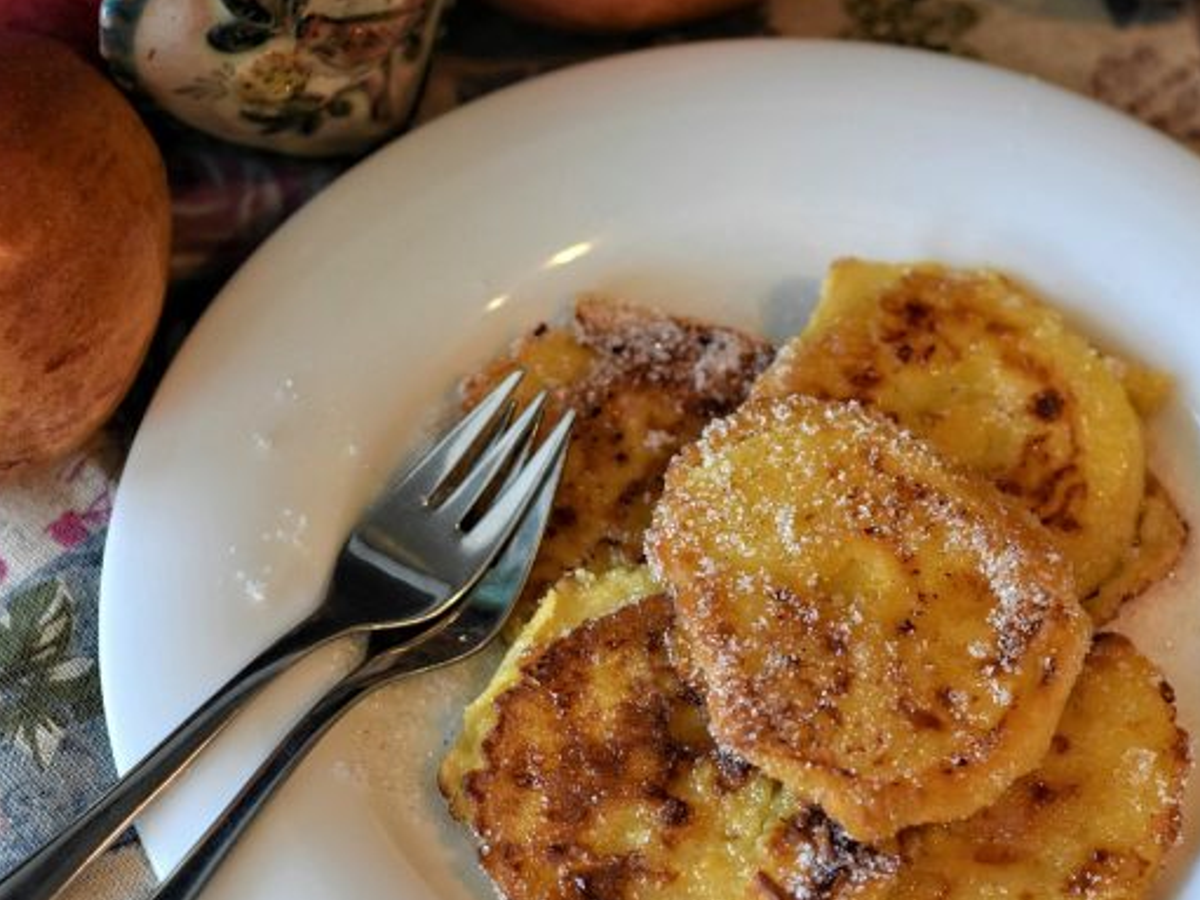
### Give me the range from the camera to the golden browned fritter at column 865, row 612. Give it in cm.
44cm

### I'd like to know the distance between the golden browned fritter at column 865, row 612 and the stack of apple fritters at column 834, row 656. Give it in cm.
1cm

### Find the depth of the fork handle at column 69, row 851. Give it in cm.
43cm

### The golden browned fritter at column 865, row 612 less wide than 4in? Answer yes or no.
yes

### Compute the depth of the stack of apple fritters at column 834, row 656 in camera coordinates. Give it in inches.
17in

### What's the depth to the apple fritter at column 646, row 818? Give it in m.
0.44m

